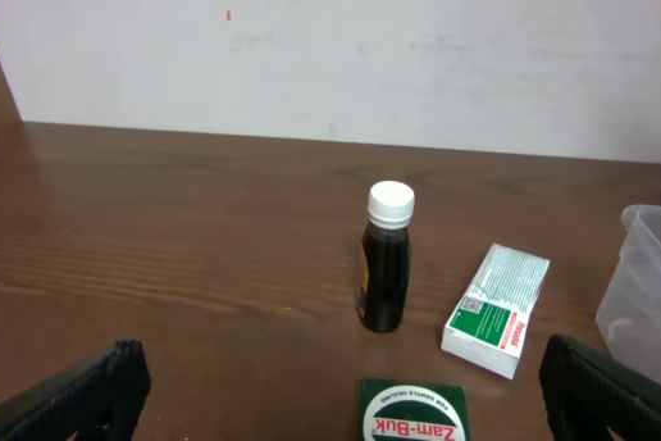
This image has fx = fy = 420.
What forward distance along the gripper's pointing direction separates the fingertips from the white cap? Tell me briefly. About 6.8in, forward only.
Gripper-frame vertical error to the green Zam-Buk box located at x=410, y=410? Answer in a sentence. Shift 5.3in down.
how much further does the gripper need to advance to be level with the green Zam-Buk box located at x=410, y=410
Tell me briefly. 3.6in forward.
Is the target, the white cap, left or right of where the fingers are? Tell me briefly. My answer: right.
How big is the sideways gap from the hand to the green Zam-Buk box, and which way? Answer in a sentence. My estimate is 1.7in right.
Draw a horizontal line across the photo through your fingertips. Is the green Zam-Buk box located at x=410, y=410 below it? Yes.
